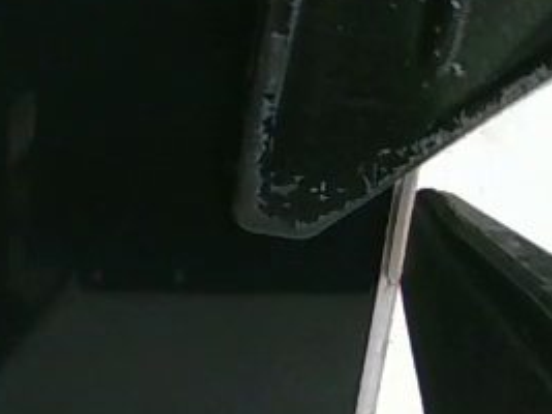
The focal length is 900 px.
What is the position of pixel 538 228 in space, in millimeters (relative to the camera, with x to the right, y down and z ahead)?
(125, 9, 450)

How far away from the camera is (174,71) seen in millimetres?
130

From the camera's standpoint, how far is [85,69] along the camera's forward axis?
12.9 centimetres

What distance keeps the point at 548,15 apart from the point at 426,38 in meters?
0.016

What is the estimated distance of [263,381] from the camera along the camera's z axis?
0.510 ft

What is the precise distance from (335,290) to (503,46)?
0.159 ft

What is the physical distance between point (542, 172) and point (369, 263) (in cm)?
32.2

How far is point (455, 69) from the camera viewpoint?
12.2cm

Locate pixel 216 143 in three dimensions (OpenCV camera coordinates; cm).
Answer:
(-0.9, -1.0, 13.6)

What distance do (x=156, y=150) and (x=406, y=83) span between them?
3.9cm

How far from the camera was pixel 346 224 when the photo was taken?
0.468ft

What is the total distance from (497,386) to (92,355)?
0.072 m

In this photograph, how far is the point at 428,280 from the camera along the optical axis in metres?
0.133

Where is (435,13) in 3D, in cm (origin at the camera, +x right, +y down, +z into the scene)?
(2.1, -2.5, 11.8)

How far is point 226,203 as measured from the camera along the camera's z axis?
0.460 feet

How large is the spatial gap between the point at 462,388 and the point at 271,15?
5.3 centimetres

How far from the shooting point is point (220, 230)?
14.2cm

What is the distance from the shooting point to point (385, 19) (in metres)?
0.119
